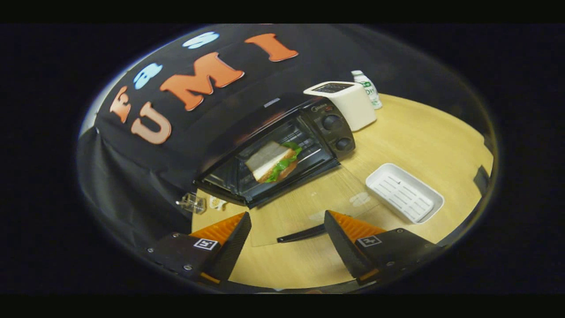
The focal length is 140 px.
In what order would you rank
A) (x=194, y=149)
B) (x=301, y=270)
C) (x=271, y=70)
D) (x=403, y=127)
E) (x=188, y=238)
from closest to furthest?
(x=188, y=238) → (x=301, y=270) → (x=403, y=127) → (x=271, y=70) → (x=194, y=149)

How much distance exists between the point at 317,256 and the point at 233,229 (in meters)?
0.205

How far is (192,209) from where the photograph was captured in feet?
1.766

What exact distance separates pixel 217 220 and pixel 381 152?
1.869 ft

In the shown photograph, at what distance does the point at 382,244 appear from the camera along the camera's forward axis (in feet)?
0.201

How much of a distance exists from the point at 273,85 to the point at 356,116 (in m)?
0.444

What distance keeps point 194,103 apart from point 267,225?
0.704 metres

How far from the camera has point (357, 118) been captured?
366mm

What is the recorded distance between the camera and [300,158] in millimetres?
357

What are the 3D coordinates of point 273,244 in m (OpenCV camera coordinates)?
(-0.030, 0.208, 0.283)

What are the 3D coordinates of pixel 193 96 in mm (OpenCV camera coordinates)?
(-458, -385, 521)

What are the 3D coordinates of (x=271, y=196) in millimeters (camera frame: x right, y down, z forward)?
(-38, 95, 365)

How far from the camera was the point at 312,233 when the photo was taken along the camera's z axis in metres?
0.242

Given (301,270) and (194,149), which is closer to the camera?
(301,270)

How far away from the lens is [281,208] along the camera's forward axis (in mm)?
346

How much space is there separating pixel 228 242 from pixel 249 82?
2.308 feet

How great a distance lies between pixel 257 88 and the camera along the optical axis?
587 mm

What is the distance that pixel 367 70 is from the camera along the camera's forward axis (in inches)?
21.88

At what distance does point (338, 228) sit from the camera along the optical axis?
0.103m

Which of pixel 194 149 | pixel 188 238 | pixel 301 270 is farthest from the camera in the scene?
pixel 194 149

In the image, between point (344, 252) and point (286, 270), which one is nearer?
point (344, 252)

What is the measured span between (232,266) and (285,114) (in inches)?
10.12

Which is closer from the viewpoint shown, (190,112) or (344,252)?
(344,252)
